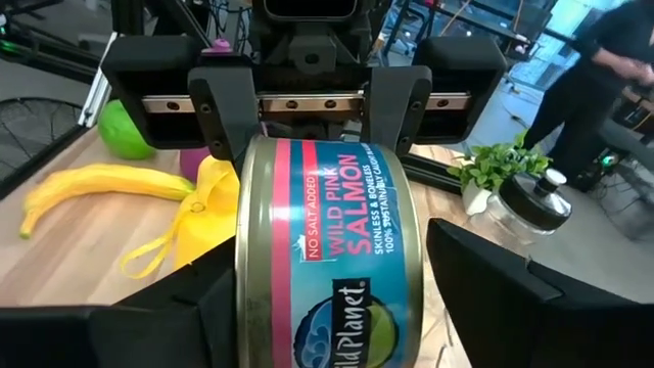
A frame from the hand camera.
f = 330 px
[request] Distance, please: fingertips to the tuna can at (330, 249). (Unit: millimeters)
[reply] Around 27 mm, I'd say.
